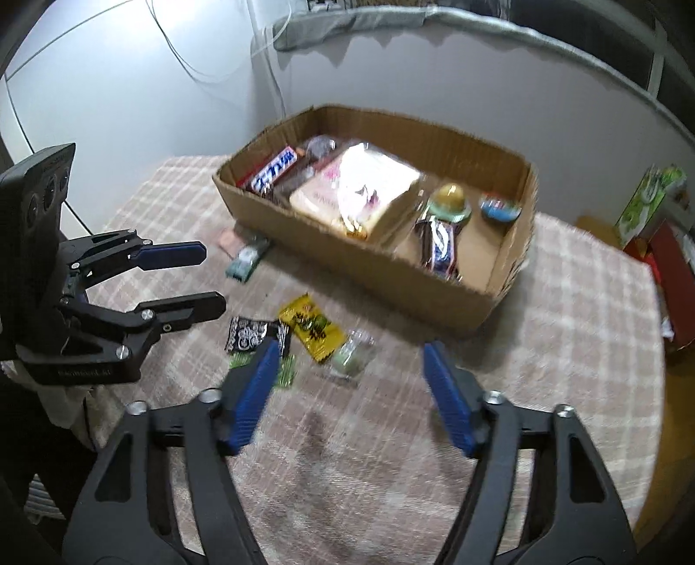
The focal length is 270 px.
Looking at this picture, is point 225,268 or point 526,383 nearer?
point 526,383

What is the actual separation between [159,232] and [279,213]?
0.223 m

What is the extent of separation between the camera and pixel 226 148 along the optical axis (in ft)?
1.936

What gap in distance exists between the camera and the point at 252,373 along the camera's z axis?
3.39 inches

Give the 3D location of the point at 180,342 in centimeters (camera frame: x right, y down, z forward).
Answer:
(-14.4, 5.7, 19.1)

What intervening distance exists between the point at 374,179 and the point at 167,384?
0.245m

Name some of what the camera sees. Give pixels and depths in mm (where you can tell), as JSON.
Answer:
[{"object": "green packet", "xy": [285, 374]}, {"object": "green carton", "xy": [647, 196]}, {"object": "red box", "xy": [673, 270]}, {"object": "cardboard box", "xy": [391, 283], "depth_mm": 164}, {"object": "pale green sweet", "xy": [352, 354], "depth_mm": 177}, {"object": "black packet", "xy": [250, 333], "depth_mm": 182}]

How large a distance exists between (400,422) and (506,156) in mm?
239

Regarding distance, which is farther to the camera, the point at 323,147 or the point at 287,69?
the point at 287,69

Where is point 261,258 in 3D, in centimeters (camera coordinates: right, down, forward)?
(-7.8, -1.5, 23.3)

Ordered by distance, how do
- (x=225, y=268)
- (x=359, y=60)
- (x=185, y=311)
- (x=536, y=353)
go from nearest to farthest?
(x=185, y=311), (x=536, y=353), (x=225, y=268), (x=359, y=60)

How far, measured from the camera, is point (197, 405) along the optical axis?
65 millimetres

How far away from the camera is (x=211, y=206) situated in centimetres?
29.0

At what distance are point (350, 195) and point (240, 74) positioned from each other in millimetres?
626

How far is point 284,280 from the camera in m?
0.218

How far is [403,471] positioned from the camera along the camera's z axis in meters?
0.127

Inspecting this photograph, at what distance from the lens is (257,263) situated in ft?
0.755

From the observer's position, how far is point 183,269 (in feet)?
0.781
